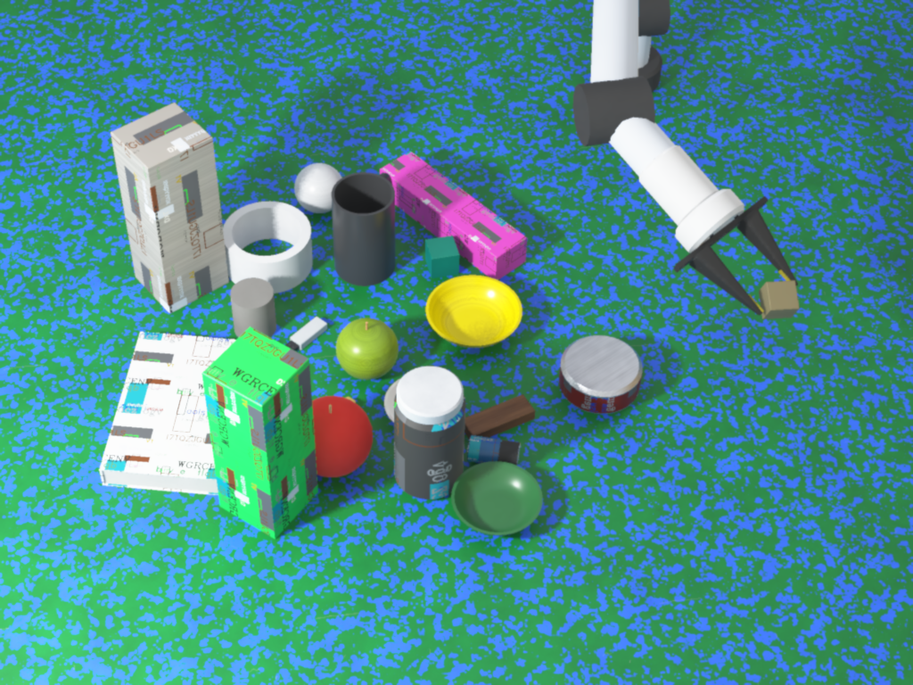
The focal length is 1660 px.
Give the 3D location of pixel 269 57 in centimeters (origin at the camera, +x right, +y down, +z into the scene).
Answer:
(-23.6, -36.0, 209.7)

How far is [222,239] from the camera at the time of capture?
1.780 meters

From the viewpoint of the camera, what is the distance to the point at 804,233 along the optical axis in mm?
1905

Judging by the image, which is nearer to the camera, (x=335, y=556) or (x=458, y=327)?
(x=335, y=556)

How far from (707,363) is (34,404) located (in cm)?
70.5

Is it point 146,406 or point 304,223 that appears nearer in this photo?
point 146,406

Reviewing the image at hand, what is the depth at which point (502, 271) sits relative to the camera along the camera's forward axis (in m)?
1.839

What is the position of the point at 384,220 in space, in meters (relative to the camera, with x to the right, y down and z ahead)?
(-0.077, -0.130, 1.772)

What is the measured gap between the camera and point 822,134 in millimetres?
2022

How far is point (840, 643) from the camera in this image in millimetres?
1540

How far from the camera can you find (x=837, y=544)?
1.615m

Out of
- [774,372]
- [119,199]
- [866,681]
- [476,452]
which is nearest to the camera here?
[866,681]

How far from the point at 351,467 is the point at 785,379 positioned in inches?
18.73

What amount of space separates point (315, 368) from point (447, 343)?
14.4cm

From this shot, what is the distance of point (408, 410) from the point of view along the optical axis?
1546 mm

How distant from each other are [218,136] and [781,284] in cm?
72.2

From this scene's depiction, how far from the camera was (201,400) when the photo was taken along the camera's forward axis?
1.685m
